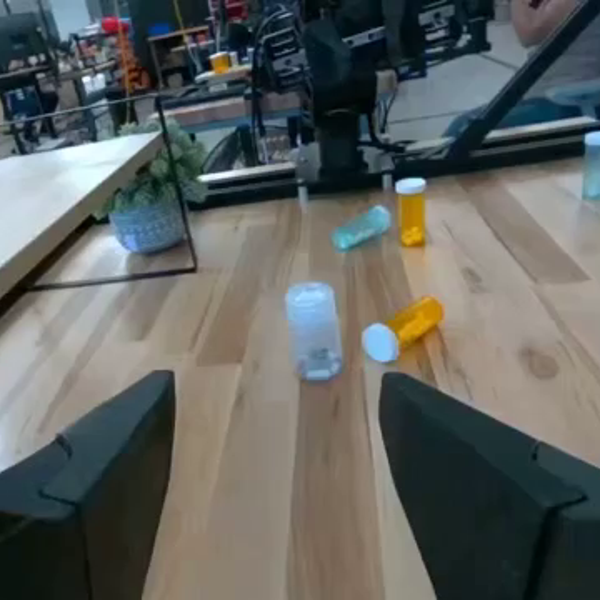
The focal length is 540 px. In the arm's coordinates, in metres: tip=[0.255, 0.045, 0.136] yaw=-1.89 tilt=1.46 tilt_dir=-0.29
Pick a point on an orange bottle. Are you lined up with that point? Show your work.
Orange bottle: at (389, 335)
Where the gripper would land if it went straight down: below the image
Error right in the image ~ 0.065 m
Error up in the image ~ 0.228 m
Image right, in the arm's axes = (cos(yaw), sin(yaw)) = (cos(-1.89), sin(-1.89)) = (-0.314, -0.949)
Image up, in the arm's axes = (-sin(yaw), cos(yaw)) = (0.949, -0.314)
Move = error right * image right + error up * image up = 0.065 * (-0.314, -0.949) + 0.228 * (0.949, -0.314) = (0.196, -0.133) m
New position = tip + move = (0.255, 0.045) + (0.196, -0.133) = (0.451, -0.088) m
Length of the move = sqrt(0.196**2 + (-0.133)**2) = 0.237 m
Lined up (within 0.02 m)? 0.237 >= 0.02, so no
